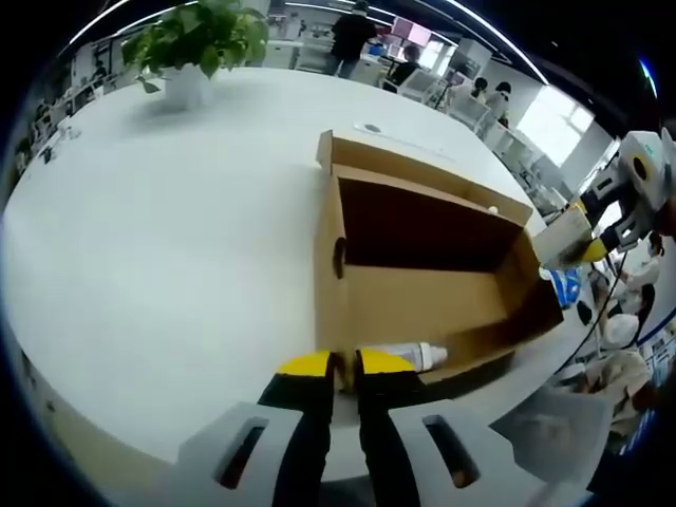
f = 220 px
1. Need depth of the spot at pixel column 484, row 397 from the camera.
184 mm
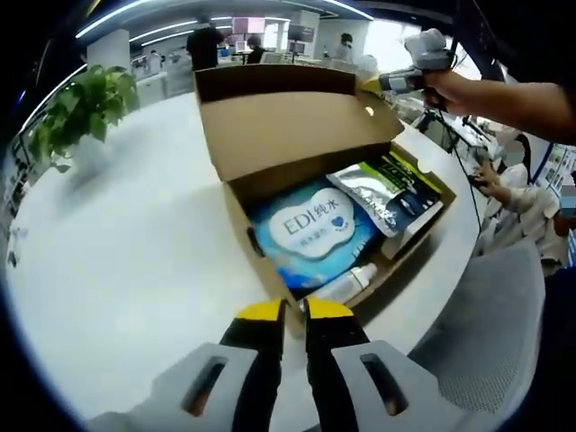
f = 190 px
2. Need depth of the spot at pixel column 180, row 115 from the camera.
507 mm
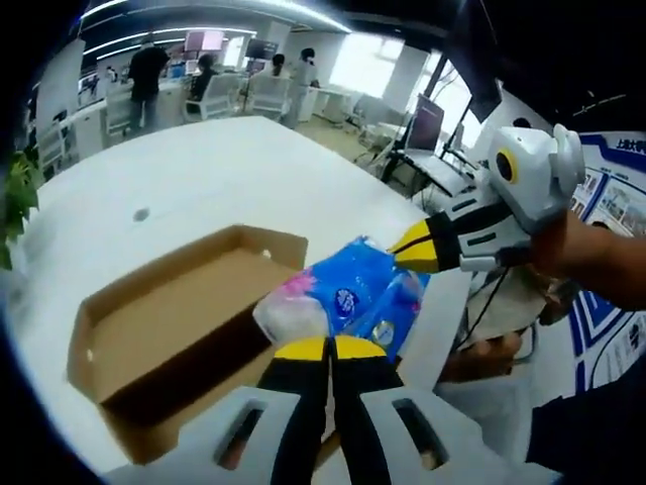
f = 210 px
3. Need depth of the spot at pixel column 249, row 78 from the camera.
2584 mm
